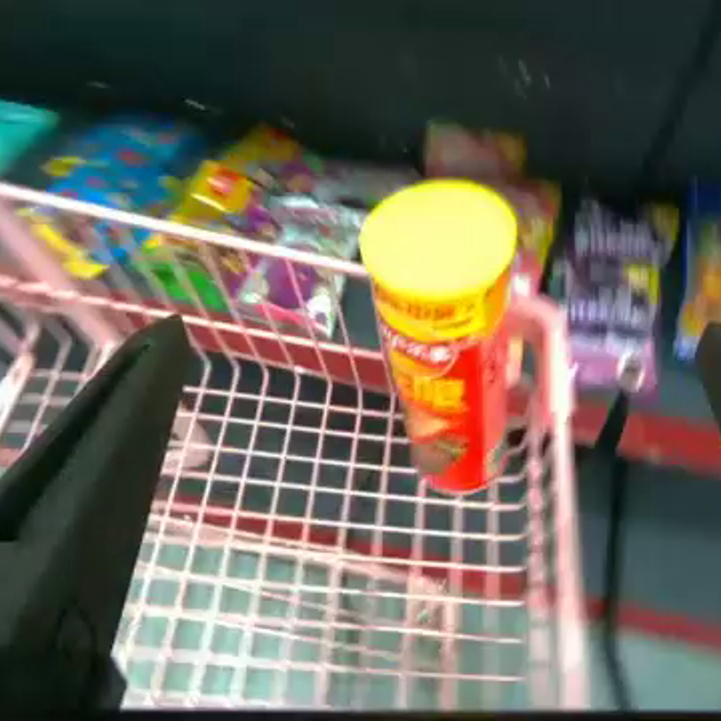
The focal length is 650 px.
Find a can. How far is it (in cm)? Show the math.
Location: (441, 329)
Edges: (378, 330), (508, 340)
Apparent size = √((508 − 378)² + (340 − 330)²) = 130 px
Real size ≈ 6.7 cm
Distance = focal length × real size / apparent size = 650 × 6.7 / 130 = 33.5 cm
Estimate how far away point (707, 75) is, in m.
0.622
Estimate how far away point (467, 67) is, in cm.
66.6
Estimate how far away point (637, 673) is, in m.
0.866
